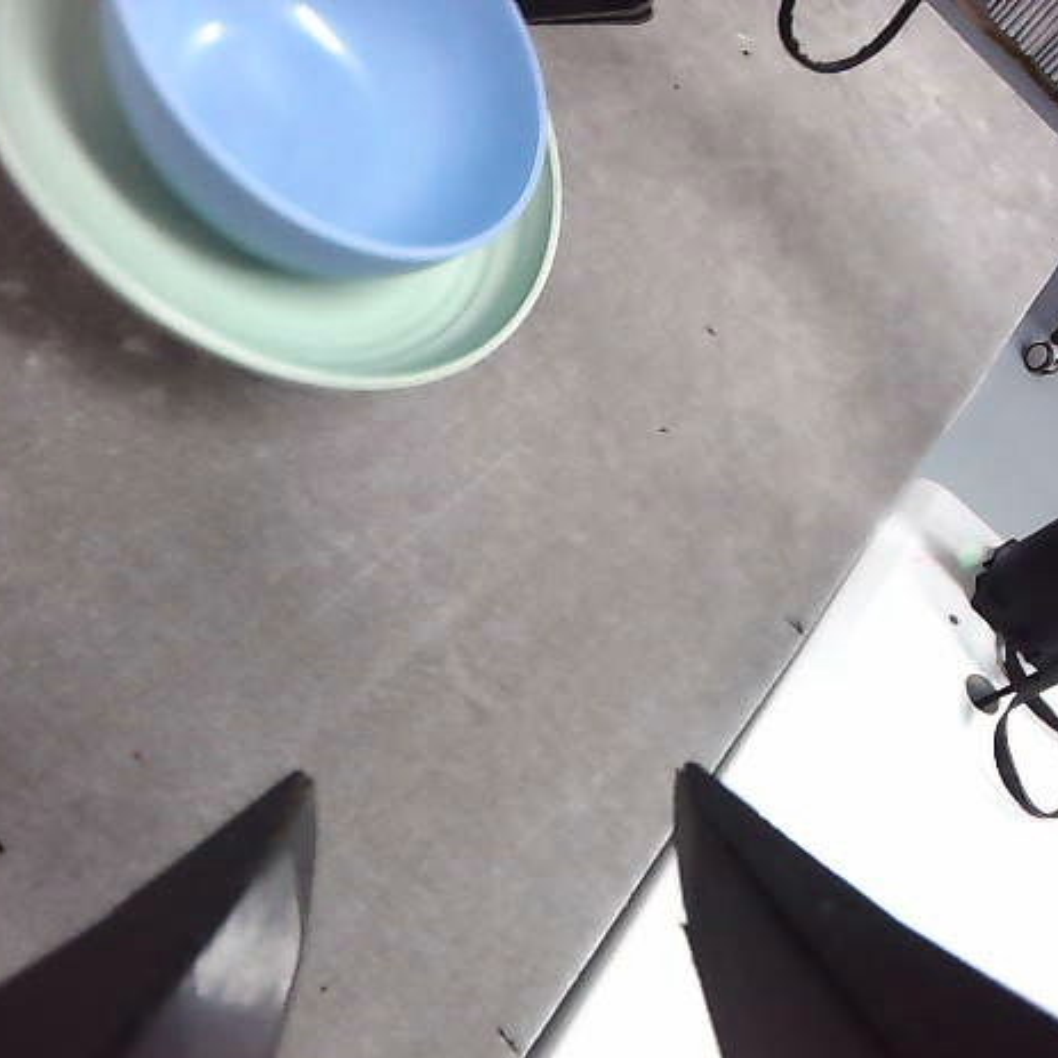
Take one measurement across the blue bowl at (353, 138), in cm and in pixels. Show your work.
Physical size ≈ 14.4 cm
Edge pixels: (138, 138), (547, 138)
Size in the image = 547 - 138 = 409 px
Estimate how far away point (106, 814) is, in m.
0.295
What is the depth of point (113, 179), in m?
0.371
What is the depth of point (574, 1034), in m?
0.327
